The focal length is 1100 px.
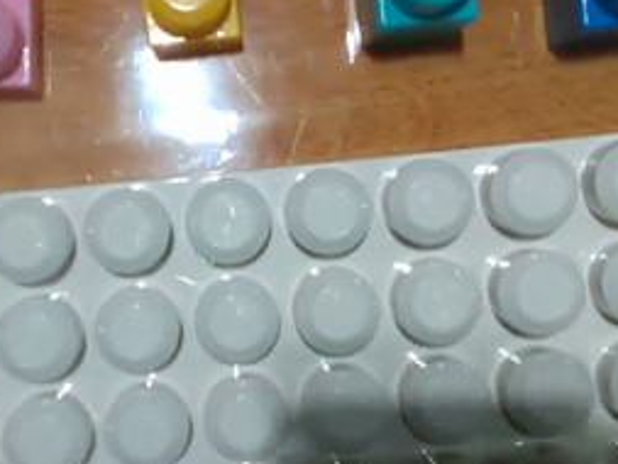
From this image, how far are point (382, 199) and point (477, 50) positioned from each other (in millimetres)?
68

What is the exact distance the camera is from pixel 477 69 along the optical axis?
15.20 inches

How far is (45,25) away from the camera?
0.374 m

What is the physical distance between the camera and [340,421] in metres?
0.351

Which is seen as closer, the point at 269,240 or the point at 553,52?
the point at 269,240

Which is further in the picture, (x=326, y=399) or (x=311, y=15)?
(x=311, y=15)

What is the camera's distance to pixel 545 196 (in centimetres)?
34.5

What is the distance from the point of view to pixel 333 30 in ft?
1.254

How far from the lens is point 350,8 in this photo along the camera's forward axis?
0.383 meters

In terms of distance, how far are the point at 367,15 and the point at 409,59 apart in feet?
0.092

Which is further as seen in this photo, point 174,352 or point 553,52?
point 553,52

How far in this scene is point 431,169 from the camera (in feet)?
1.134

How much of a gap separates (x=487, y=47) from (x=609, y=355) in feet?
0.365

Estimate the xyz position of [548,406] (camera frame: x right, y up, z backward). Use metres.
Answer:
(0.074, -0.054, -0.350)

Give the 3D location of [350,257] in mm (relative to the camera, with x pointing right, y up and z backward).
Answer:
(13, -8, -357)

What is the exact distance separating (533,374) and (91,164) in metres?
0.161

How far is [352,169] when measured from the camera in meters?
0.357

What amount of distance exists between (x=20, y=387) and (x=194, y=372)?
0.056 metres

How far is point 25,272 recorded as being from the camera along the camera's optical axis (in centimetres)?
33.6

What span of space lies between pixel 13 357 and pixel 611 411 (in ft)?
0.620

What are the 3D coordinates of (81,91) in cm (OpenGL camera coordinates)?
(-7.8, 4.8, -37.5)
